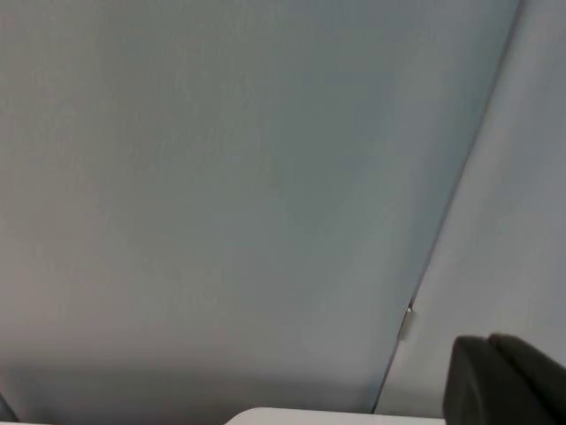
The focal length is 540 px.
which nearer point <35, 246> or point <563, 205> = point <563, 205>
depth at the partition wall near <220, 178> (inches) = 14.4
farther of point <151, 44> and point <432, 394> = point <432, 394>
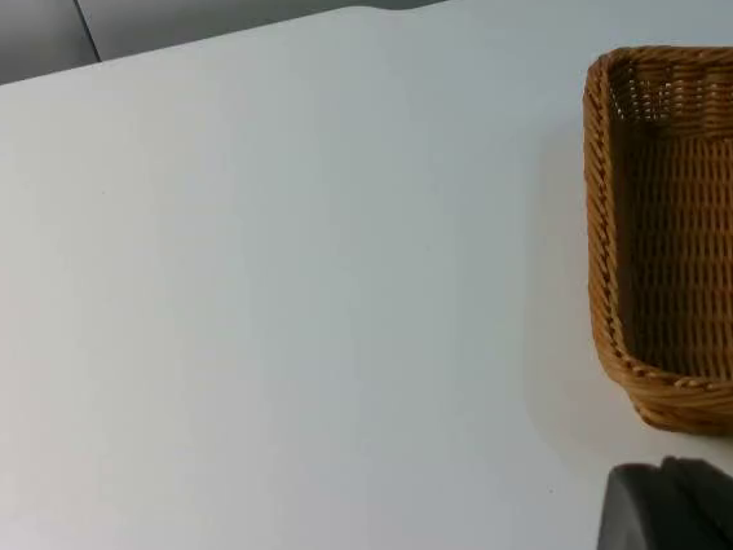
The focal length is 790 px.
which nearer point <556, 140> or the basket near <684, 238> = basket near <684, 238>
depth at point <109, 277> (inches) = 21.8
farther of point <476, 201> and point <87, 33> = point <87, 33>
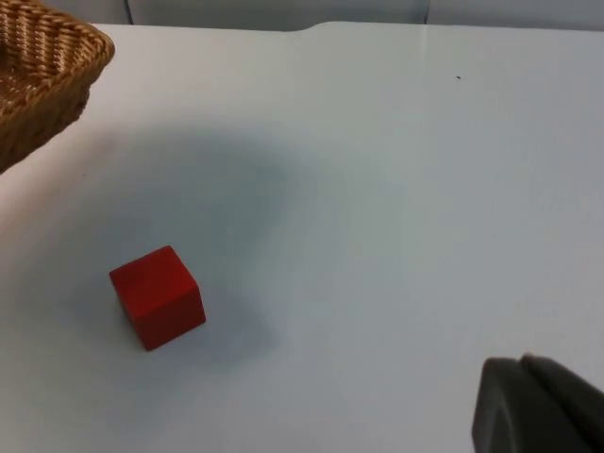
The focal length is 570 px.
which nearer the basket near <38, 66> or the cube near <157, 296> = cube
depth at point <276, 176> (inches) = 22.4
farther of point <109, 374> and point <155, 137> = point <155, 137>
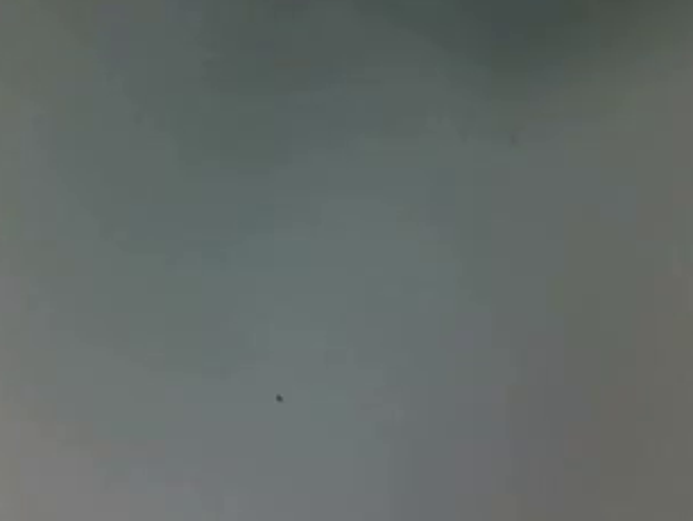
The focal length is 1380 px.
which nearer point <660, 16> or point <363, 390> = point <660, 16>
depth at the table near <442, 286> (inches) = 9.7
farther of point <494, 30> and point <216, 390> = point <216, 390>
